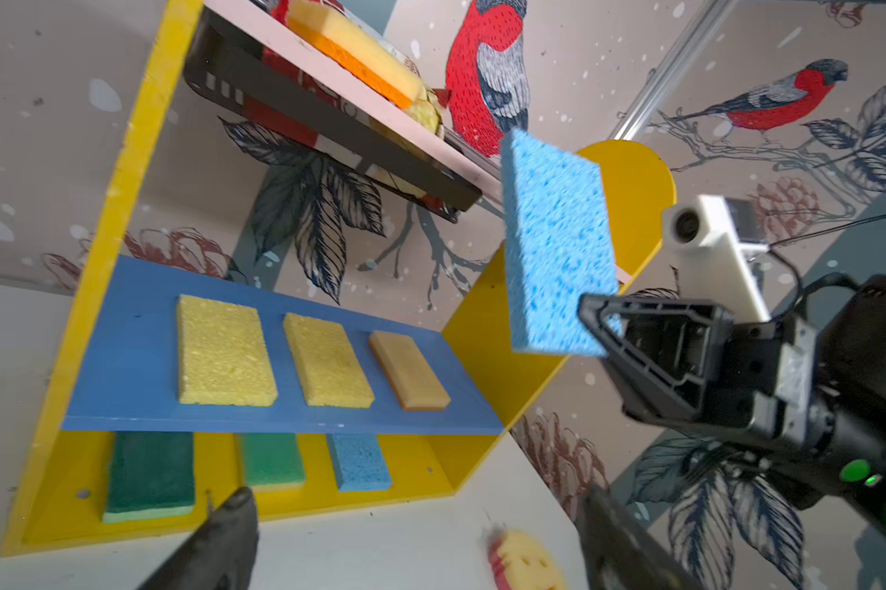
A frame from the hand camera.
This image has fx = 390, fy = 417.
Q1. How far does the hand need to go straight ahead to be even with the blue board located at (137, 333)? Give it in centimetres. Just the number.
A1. 21.8

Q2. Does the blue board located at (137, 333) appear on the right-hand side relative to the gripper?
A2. no

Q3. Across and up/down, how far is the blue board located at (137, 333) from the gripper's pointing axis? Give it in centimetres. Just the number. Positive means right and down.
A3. [-24.1, 10.1]

